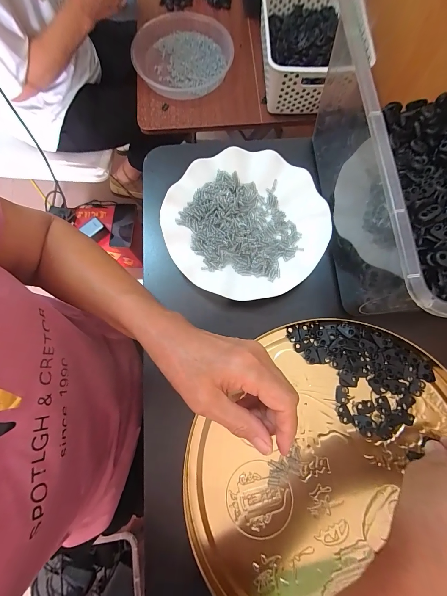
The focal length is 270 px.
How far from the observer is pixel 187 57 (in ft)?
2.166

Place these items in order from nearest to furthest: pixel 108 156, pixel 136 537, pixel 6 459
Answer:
pixel 6 459 → pixel 136 537 → pixel 108 156

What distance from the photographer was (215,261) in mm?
304

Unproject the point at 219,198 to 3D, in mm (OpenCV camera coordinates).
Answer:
(-4, -113, 305)

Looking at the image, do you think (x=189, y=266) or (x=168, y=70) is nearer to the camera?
(x=189, y=266)

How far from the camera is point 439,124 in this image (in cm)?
32.2

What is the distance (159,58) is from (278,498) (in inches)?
36.34

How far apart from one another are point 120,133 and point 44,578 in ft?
3.734

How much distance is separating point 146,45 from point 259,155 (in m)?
0.614

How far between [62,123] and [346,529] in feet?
3.349

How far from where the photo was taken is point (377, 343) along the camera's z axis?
0.289 meters

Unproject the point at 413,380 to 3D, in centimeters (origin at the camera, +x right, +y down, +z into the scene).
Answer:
(20.1, 8.7, 28.3)

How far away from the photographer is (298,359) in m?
0.291

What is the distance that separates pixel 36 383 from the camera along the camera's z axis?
0.213 metres

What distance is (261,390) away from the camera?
7.58 inches

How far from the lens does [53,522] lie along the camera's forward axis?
214mm

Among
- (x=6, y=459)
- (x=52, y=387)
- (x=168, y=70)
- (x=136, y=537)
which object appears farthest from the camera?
(x=168, y=70)

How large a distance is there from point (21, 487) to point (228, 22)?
3.394 feet

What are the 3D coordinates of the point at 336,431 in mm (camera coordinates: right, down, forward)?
(115, 136, 272)

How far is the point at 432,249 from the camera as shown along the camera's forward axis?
10.29 inches

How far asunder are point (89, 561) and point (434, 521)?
69.6cm

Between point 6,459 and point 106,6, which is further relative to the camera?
point 106,6

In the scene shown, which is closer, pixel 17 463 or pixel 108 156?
pixel 17 463
